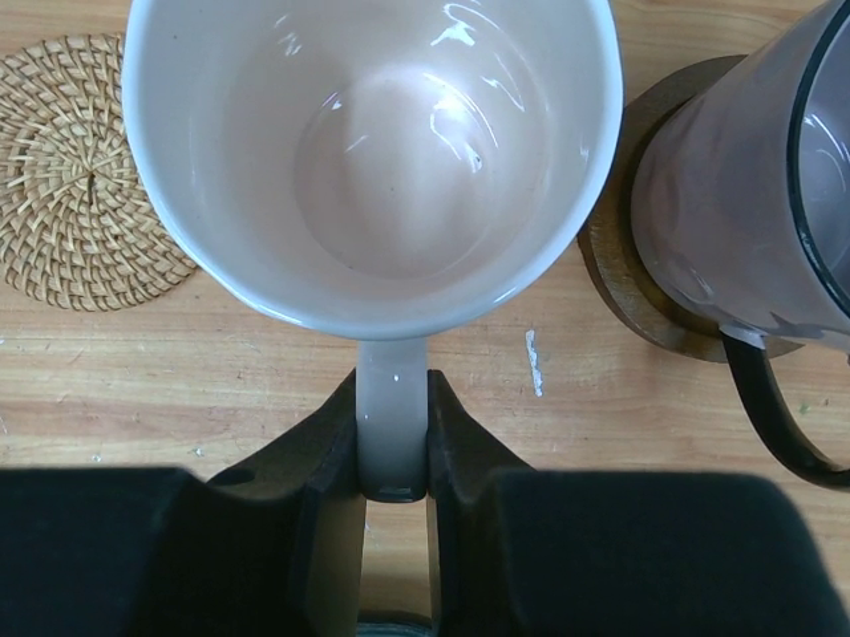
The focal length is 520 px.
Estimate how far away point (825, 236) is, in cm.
17.3
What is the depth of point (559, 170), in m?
0.104
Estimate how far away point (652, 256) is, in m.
0.169
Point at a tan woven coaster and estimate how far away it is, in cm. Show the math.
Position in the image: (84, 239)
Edges: (27, 49), (111, 309)
Apparent size = √((111 - 27)² + (309 - 49)²) = 273 px
True size ≈ 9.6 cm
Distance = focal length · true size / apparent size = 520 · 9.6 / 273 = 18.3 cm
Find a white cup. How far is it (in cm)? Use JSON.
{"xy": [376, 166], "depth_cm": 13.2}
